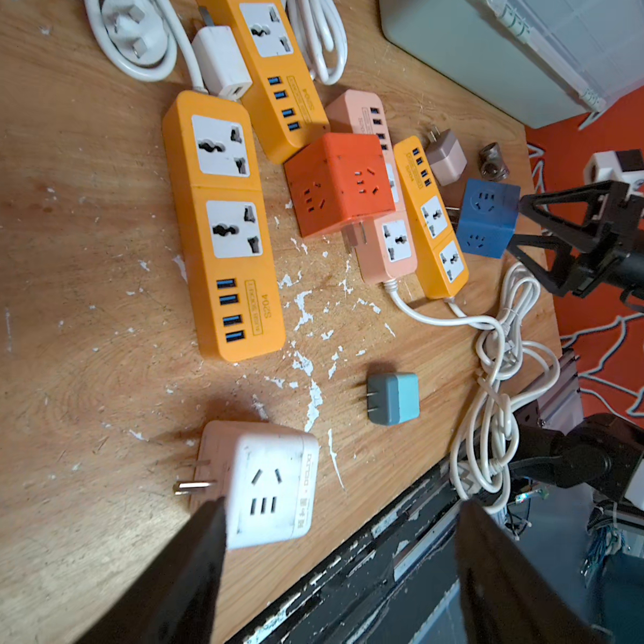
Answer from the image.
Along the gripper's pointing direction, would the plug at (257, 459) lie beyond a 0.2 m advance?
1) No 2) Yes
Answer: 1
hmm, the plug at (257, 459)... left of my hand or right?
1) left 2) right
Answer: 1
